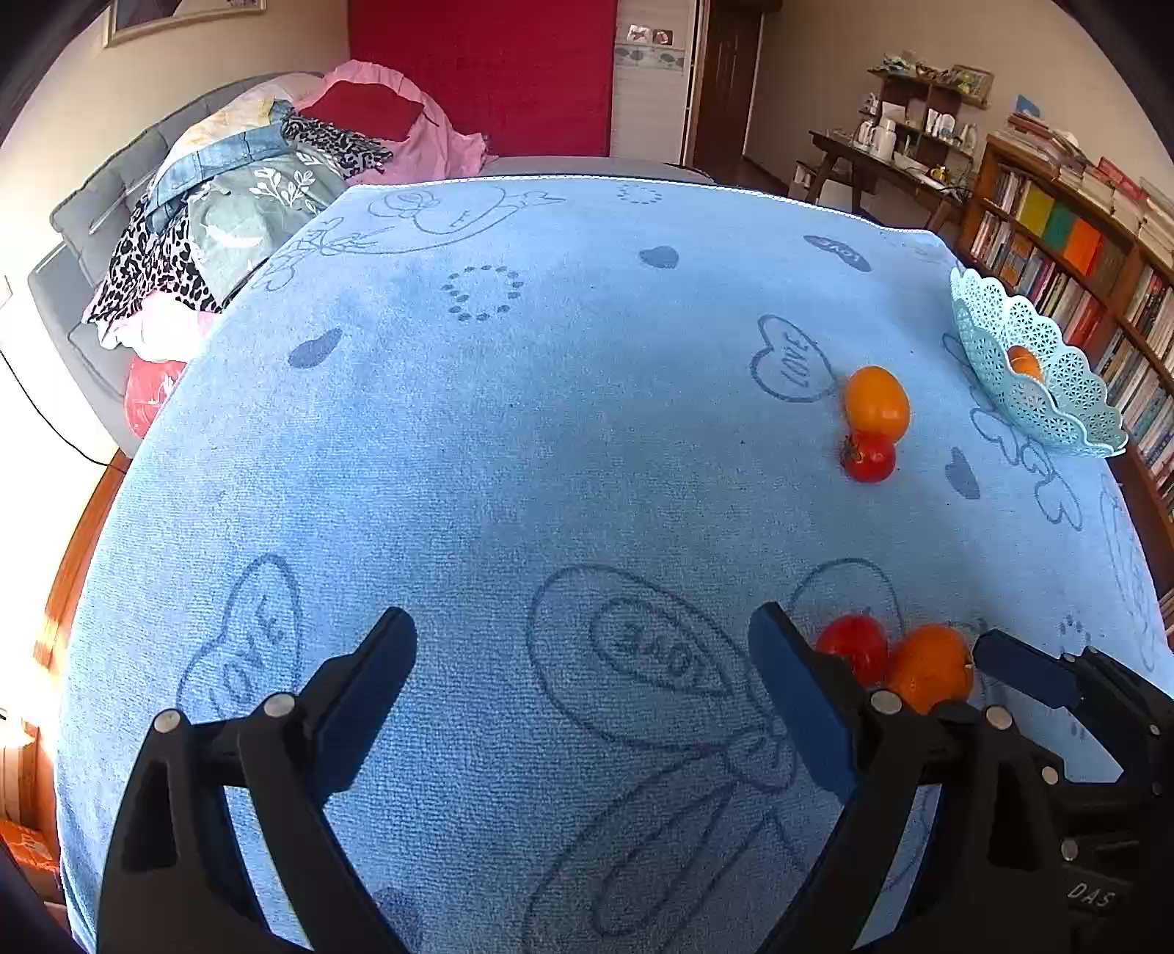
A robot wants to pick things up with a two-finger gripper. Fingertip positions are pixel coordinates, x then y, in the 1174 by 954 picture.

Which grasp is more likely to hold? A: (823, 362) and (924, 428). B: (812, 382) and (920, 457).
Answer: B

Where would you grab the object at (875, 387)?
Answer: [[828, 417], [913, 459]]

